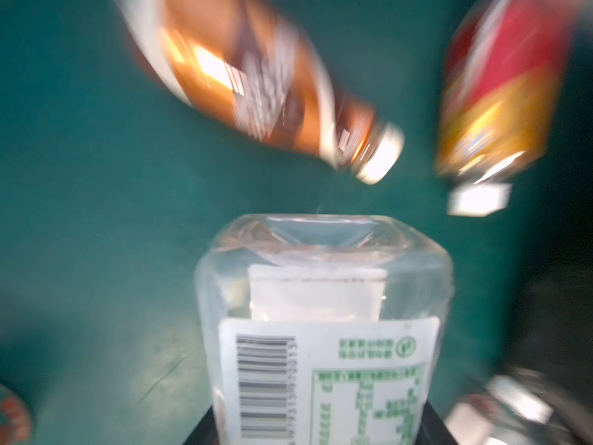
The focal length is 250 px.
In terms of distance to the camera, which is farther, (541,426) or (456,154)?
(541,426)

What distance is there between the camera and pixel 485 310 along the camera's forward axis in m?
0.231

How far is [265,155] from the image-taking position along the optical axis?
0.634 feet

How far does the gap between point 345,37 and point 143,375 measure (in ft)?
0.946

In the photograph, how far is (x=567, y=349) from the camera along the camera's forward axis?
160 millimetres

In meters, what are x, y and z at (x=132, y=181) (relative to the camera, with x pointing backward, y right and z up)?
(-0.185, -0.114, 0.026)

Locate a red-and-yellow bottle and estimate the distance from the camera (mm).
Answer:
(498, 100), 156 mm

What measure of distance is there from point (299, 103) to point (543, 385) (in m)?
0.275

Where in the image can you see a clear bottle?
[325,327]

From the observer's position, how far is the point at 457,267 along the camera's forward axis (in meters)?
0.222

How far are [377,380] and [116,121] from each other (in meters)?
0.211

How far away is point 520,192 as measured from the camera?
8.72 inches

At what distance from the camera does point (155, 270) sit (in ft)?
0.632

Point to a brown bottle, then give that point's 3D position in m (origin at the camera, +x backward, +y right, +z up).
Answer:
[257,88], at (-0.133, -0.019, 0.063)

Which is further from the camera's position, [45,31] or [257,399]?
[45,31]

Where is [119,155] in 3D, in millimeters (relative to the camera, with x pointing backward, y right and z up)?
(-183, -120, 42)

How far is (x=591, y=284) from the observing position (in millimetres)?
148

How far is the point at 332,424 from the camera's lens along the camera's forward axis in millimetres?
59

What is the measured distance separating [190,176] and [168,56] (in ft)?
0.257

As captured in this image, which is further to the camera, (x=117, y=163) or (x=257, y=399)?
(x=117, y=163)
